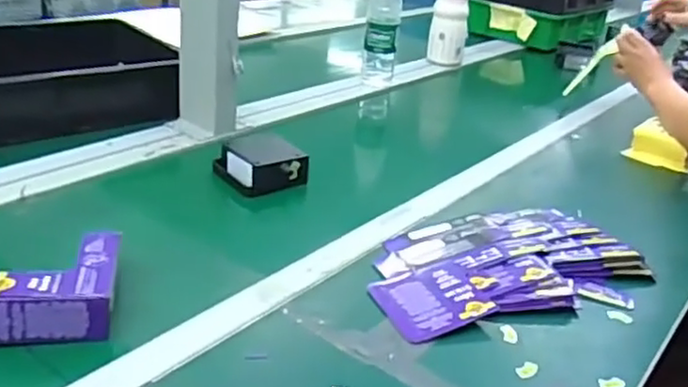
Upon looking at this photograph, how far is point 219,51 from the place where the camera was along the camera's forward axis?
0.927m

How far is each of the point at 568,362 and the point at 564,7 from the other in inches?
47.52

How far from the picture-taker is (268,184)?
856 mm

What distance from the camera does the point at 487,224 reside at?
766 millimetres

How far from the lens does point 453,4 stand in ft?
4.575

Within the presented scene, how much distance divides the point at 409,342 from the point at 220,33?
0.516 meters

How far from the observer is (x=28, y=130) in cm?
92.7

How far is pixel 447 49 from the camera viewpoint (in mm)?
1409

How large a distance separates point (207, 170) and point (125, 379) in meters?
0.379

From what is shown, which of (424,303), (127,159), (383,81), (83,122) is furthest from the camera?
(383,81)

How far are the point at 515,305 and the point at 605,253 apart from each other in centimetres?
14.8

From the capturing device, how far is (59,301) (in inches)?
22.39

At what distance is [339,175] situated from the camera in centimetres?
129.8

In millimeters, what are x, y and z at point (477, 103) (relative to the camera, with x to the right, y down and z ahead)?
(339, -227, 1716)

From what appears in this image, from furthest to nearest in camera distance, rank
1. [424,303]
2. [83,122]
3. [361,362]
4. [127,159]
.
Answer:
[83,122]
[127,159]
[424,303]
[361,362]

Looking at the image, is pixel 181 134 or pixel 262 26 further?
pixel 262 26

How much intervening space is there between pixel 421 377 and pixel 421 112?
873 mm

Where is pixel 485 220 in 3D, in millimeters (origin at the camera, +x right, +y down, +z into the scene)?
(163, 31, 781)

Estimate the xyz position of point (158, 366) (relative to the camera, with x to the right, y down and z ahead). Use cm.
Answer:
(-14.6, 13.7, 55.6)

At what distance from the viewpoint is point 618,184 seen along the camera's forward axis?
3.575 feet

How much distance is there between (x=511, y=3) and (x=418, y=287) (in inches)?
46.17

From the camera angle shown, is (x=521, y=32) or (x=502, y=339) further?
(x=521, y=32)
